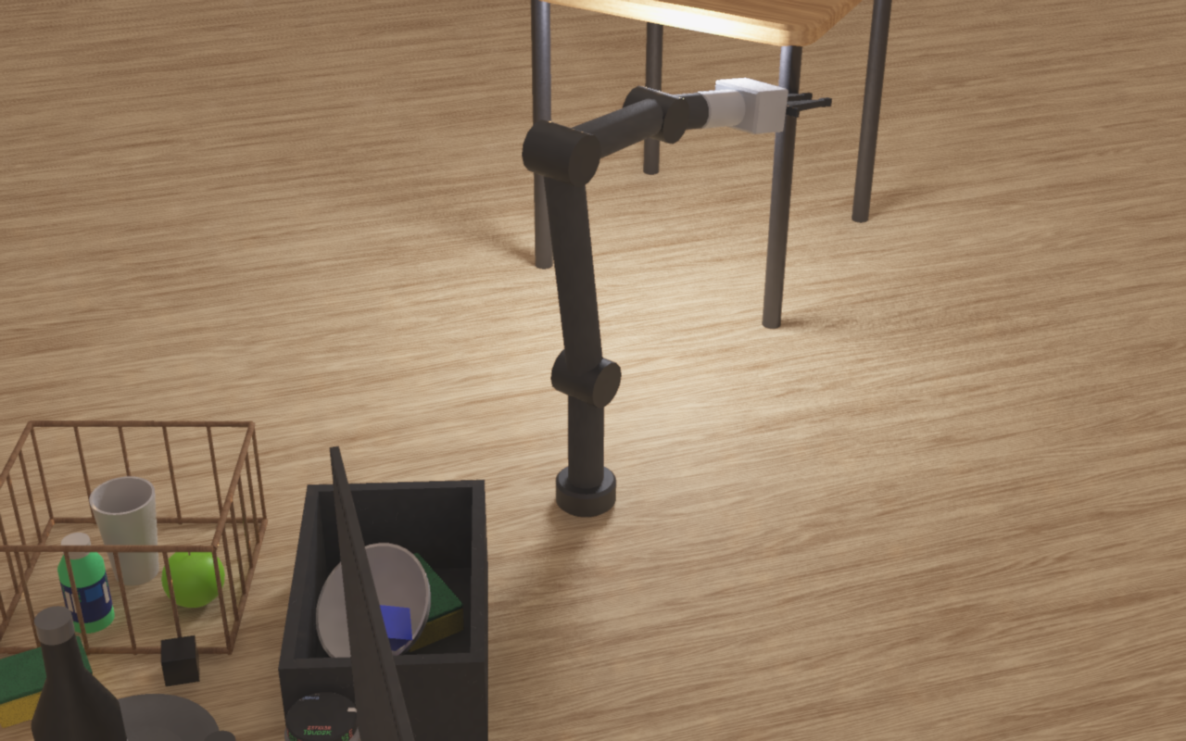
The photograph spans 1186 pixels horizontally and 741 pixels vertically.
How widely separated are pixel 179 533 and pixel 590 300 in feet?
1.90

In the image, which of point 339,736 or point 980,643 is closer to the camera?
point 339,736

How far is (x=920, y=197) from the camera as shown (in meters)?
2.70

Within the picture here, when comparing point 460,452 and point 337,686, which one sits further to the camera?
point 460,452

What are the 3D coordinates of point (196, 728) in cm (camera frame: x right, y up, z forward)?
(-40.5, -36.6, 164.1)

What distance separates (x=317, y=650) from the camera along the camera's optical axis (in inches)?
68.96

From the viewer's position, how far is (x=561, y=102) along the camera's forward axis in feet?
9.94

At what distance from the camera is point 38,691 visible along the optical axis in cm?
165.1

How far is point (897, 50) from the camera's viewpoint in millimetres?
3261

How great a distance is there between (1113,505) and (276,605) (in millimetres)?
1019

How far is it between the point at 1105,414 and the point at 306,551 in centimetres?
109.4

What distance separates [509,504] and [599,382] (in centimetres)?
22.5

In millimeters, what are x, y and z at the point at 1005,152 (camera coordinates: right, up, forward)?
(732, 387, 2850)

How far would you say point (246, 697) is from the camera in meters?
1.70

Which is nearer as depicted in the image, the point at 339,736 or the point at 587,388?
the point at 339,736

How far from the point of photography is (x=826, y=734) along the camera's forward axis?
65.11 inches

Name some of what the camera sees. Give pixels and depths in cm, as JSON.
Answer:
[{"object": "bottle", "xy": [86, 585], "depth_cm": 174.4}, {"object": "cube", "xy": [180, 660], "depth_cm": 169.2}]

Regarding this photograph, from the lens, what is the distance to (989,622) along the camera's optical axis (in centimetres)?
179.9
